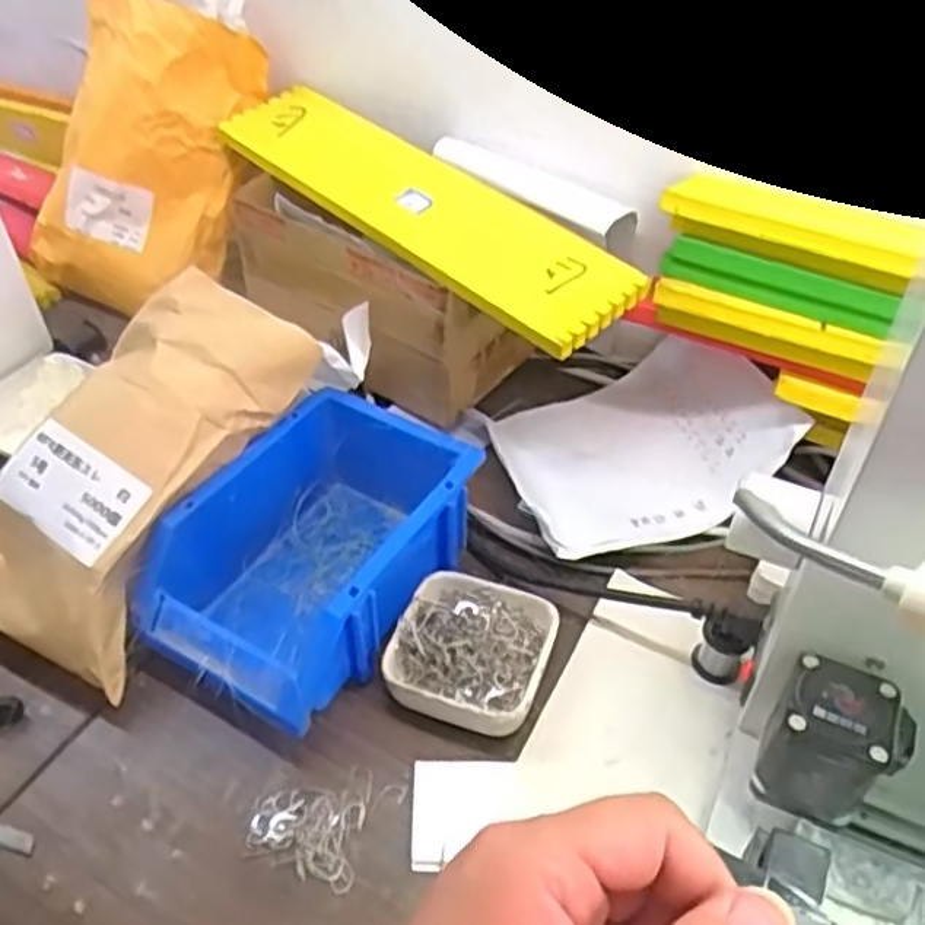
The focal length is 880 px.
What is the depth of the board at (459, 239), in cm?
58.6
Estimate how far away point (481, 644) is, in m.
0.466
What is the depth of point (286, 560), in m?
0.465
